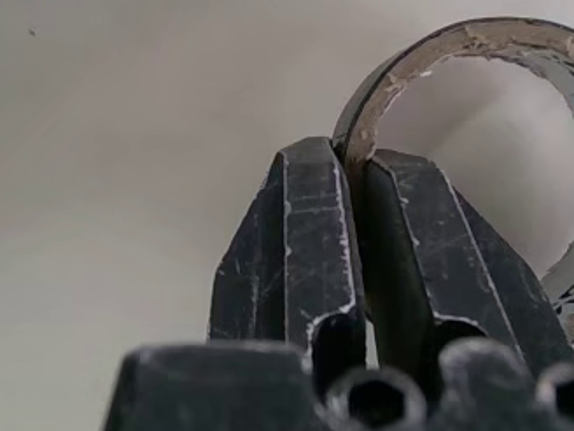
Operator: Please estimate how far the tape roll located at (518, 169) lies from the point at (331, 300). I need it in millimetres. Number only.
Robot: 73
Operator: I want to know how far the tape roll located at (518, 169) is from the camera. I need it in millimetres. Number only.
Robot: 125
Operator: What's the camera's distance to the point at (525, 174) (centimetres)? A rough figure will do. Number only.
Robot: 12
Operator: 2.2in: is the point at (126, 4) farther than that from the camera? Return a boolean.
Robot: true
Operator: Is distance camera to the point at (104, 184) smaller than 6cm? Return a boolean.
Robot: false
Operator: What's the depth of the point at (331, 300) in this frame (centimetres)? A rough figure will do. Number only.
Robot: 6
